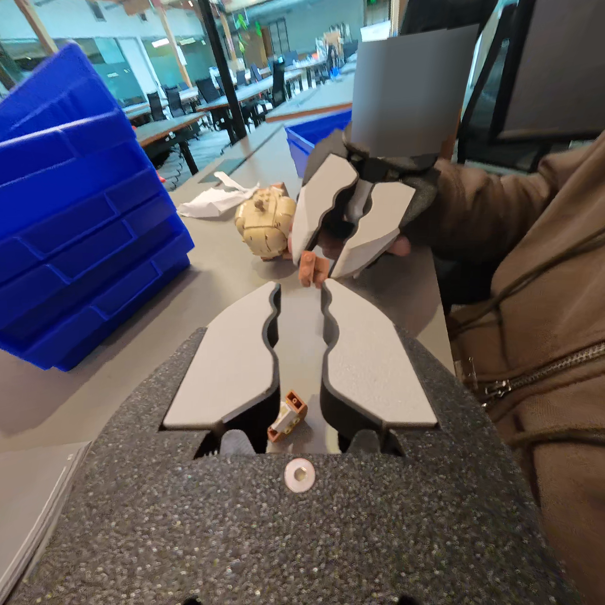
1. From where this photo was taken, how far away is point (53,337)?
About 227 mm.
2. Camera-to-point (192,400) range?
About 68 mm.
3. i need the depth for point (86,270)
About 237 mm.
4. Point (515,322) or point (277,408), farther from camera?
Point (515,322).
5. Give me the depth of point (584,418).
About 121 mm.
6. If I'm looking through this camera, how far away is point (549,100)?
About 523 mm.
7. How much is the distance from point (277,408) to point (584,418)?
About 150 mm.
